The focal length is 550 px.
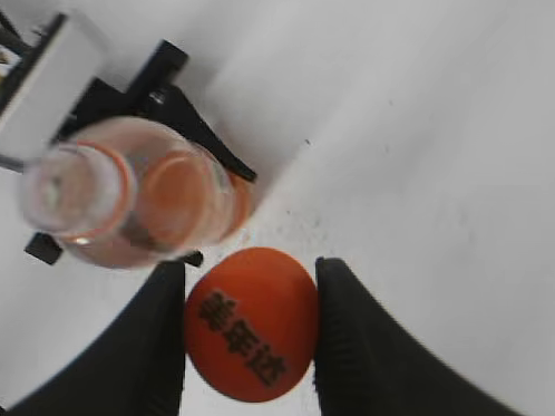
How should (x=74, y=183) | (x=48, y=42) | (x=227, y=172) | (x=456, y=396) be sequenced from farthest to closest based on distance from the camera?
(x=227, y=172) → (x=48, y=42) → (x=74, y=183) → (x=456, y=396)

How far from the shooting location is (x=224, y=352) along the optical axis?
0.110m

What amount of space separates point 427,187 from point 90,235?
26.8 centimetres

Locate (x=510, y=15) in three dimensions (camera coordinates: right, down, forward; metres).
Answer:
(0.156, -0.129, 0.371)

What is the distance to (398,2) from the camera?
377mm

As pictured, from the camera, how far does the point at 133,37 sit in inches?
15.35

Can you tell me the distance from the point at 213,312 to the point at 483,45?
33.0 centimetres

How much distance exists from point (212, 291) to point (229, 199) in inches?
6.88

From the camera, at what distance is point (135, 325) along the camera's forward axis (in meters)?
0.091

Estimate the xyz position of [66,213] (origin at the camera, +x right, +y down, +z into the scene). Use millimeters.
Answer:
(-58, 2, 148)

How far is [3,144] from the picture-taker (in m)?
0.225

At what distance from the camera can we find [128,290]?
0.389 m

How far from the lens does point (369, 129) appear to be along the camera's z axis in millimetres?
377

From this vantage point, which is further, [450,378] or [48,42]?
[48,42]

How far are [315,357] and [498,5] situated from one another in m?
0.337

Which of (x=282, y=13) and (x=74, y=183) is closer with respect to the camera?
(x=74, y=183)

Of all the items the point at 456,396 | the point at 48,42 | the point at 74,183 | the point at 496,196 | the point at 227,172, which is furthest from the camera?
the point at 496,196

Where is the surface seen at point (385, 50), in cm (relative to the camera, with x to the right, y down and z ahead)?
(7.4, -10.8, 37.7)

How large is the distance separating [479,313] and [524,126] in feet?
0.417

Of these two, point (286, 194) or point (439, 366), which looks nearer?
point (439, 366)

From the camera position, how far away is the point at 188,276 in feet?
1.266

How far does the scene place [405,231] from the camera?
0.375m

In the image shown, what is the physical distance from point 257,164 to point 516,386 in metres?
0.223
